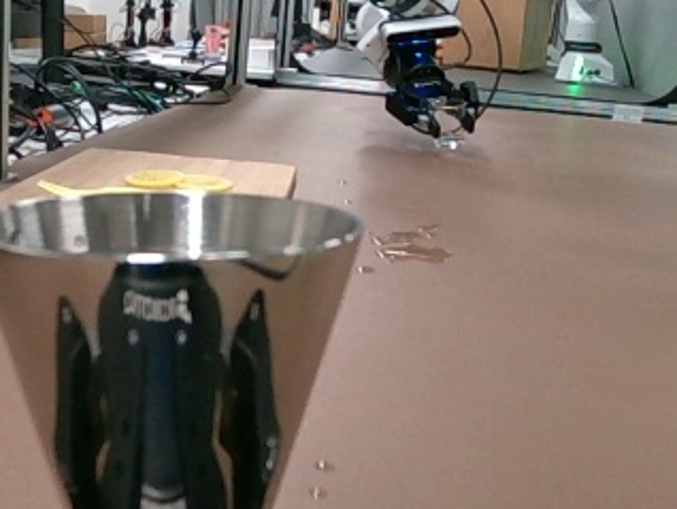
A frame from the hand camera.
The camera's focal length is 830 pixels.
**Question:** So how far is the cup at 162,316 from the spot at pixel 205,275, in cm? Number only.
**Answer:** 0.6

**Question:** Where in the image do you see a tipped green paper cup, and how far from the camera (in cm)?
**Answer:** tipped green paper cup not found

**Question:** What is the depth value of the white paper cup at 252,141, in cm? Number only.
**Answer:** white paper cup not found

